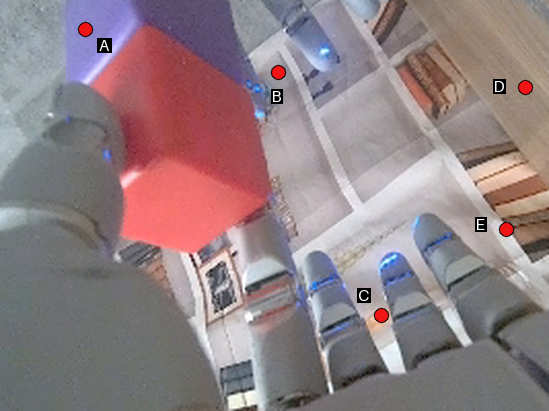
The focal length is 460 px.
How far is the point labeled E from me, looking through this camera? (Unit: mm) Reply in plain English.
About 545 millimetres.
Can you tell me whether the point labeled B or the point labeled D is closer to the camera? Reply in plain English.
It looks like the point labeled D is nearer.
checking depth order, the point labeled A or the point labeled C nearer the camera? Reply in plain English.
It's the point labeled A.
